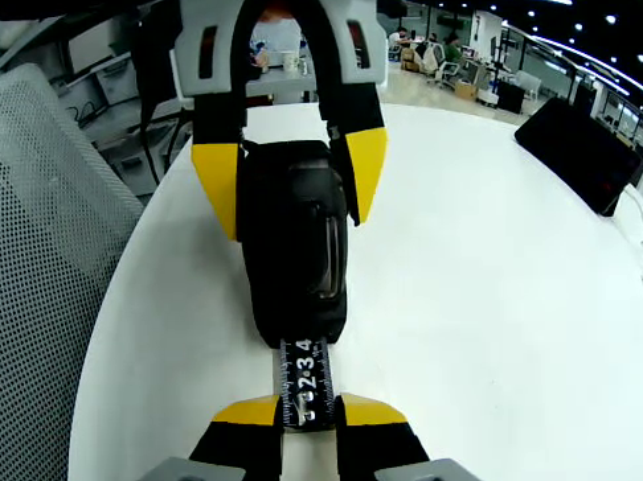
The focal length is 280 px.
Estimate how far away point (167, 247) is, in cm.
19.9
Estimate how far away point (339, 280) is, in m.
0.116
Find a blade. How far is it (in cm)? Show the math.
Position in the image: (304, 369)
Opposite edges: (280, 386), (331, 384)
Size in the image = √((331 - 280)² + (386 - 384)²) = 51 px
True size ≈ 2.2 cm
Depth = focal length × true size / size in the image = 280 × 2.2 / 51 = 12.1 cm
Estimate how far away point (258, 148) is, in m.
0.120
